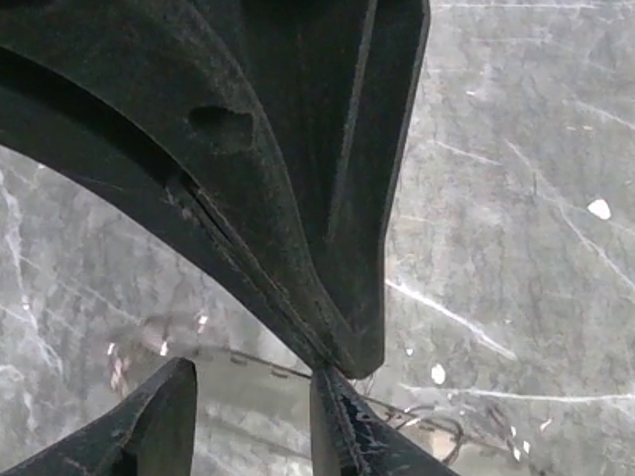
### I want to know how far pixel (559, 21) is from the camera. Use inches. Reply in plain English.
Measured from the camera, pixel (559, 21) is 14.3 in away.

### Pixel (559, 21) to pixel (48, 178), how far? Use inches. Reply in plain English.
Pixel (48, 178) lies at a distance from pixel (559, 21) of about 10.8 in.

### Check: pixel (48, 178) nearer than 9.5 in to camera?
no

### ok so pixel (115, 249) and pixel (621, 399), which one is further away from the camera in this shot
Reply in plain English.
As for pixel (115, 249) and pixel (621, 399), the farther away is pixel (115, 249).

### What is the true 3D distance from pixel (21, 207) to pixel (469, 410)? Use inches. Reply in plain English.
The real-world distance between pixel (21, 207) and pixel (469, 410) is approximately 9.4 in.

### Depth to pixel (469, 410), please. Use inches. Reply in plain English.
The camera sees pixel (469, 410) at a depth of 11.1 in.

